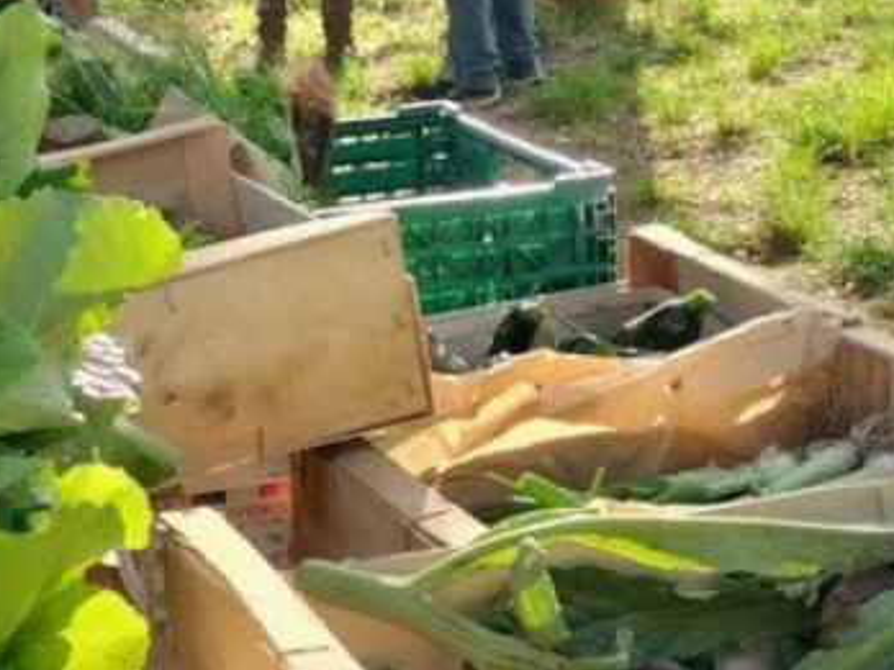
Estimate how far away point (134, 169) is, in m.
3.701
